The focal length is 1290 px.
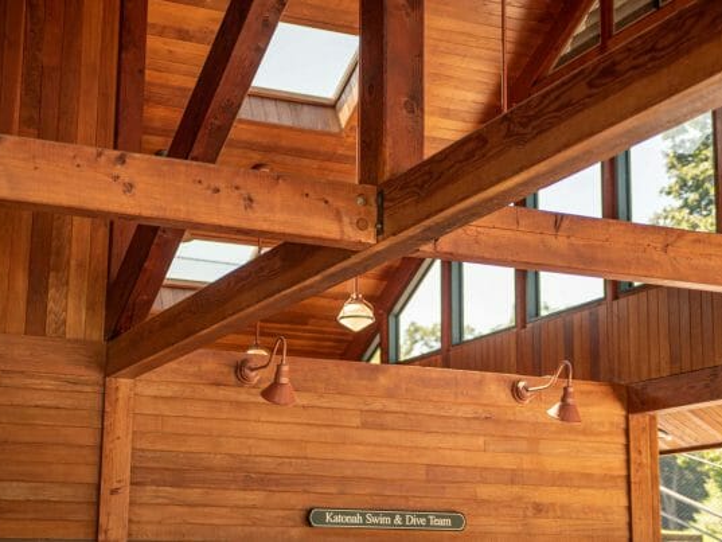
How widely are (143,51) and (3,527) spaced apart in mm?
3383

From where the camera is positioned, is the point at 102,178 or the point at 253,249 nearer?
the point at 102,178

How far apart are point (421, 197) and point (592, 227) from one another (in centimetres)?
122

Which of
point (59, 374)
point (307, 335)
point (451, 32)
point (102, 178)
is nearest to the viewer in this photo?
point (102, 178)

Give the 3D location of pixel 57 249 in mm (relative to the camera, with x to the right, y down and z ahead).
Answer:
(-2039, -144, 8707)

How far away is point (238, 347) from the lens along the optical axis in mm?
14621

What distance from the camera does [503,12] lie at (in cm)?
467

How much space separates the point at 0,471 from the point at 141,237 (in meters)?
1.84

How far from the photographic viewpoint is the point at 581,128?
12.2 ft

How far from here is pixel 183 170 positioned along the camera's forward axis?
15.6 ft

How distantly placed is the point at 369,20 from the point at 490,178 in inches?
40.0

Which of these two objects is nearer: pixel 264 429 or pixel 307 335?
pixel 264 429

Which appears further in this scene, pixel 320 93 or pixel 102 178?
pixel 320 93

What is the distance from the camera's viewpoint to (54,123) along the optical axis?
8.84 metres

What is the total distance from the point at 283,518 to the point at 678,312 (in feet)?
11.3

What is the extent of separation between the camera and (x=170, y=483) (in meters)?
8.74

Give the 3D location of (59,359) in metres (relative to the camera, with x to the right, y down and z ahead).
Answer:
(-1.97, 0.58, 8.50)

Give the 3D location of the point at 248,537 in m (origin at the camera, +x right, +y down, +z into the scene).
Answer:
(-0.78, 1.83, 8.89)

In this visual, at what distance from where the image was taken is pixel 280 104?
12245 millimetres

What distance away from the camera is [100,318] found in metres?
8.72

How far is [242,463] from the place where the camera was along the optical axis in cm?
900

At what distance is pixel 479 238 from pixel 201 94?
2.26 m

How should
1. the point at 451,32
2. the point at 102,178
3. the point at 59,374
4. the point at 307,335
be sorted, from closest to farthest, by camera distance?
the point at 102,178, the point at 59,374, the point at 451,32, the point at 307,335
